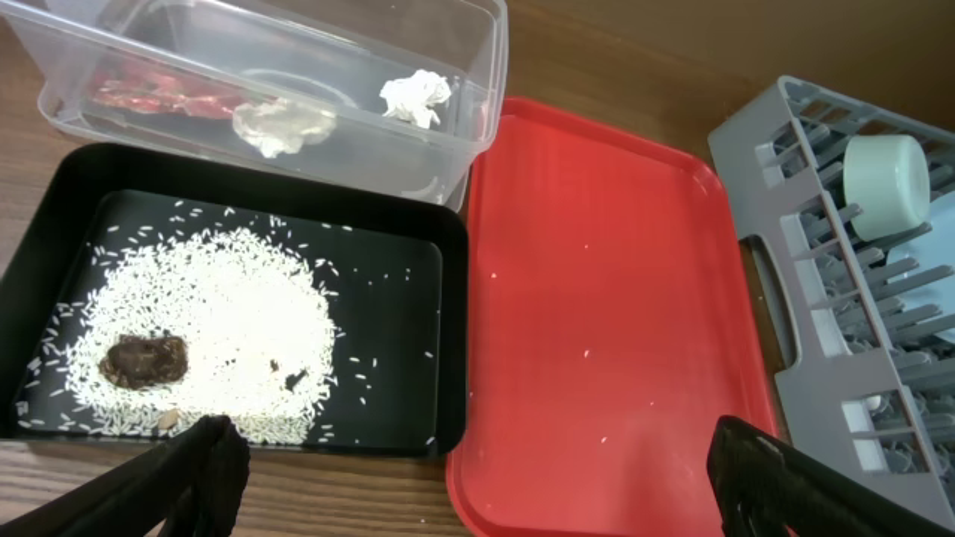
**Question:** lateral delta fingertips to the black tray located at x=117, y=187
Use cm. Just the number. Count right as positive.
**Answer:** -26

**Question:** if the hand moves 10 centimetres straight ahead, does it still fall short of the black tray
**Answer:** Yep.

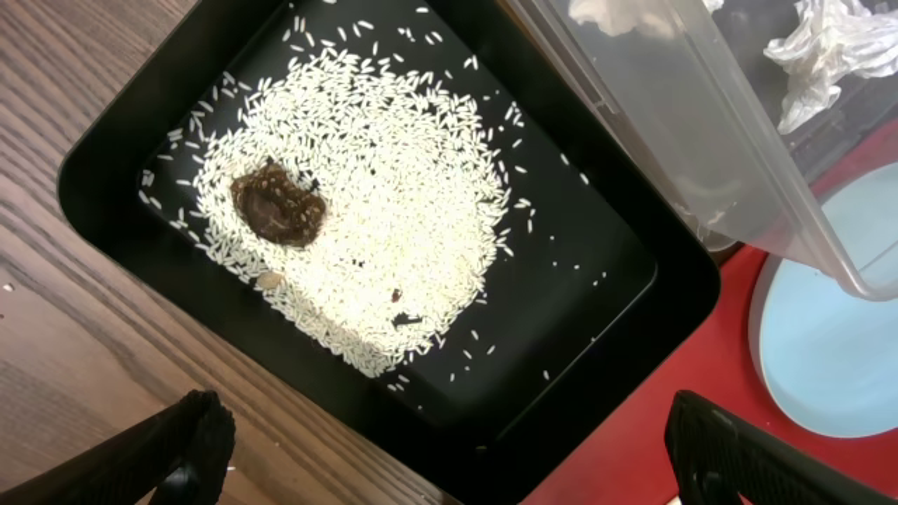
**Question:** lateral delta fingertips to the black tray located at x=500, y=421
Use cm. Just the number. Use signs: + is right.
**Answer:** +3

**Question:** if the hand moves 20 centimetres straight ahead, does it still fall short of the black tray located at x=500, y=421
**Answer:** Nope.

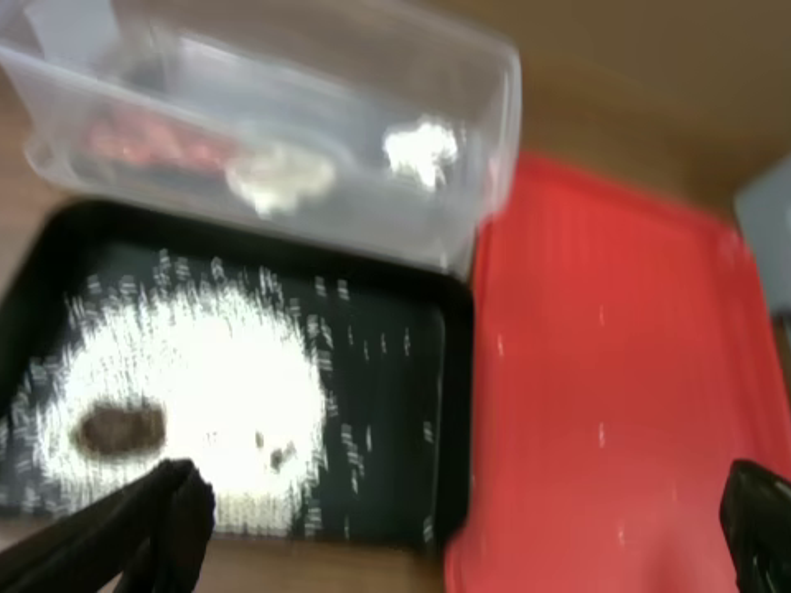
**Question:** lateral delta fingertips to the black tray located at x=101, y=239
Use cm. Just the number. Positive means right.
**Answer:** -24

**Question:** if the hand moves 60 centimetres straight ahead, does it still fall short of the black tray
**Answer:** Nope.

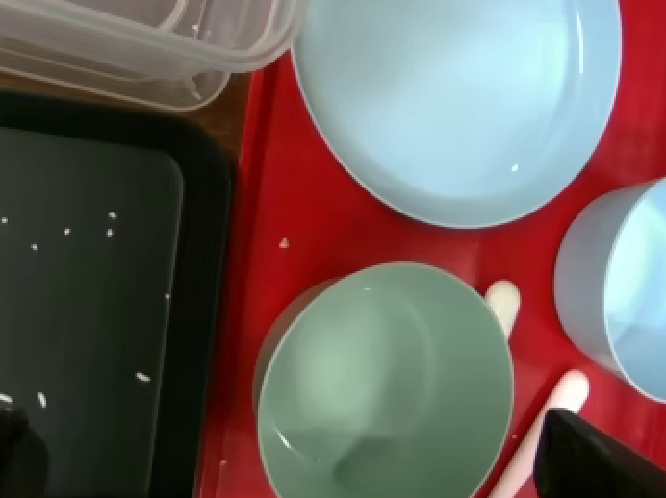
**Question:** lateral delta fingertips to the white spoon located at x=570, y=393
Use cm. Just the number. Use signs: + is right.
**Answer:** +15

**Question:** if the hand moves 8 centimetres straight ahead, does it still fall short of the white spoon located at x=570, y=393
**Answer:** Yep.

